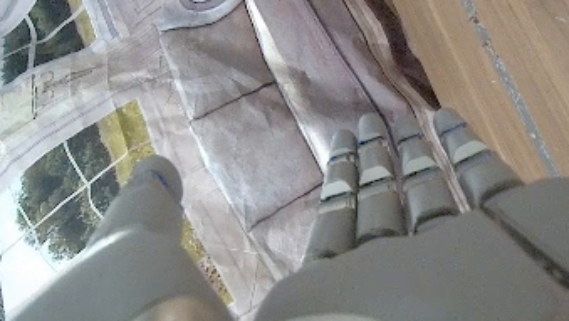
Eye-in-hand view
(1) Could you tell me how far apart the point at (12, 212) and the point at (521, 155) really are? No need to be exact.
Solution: 75 cm
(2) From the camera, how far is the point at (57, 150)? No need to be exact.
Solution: 65 cm
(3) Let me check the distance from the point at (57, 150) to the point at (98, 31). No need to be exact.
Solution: 23 cm
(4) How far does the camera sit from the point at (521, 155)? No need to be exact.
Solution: 32 cm
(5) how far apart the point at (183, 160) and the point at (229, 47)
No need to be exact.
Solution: 20 cm
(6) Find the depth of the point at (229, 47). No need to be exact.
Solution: 66 cm
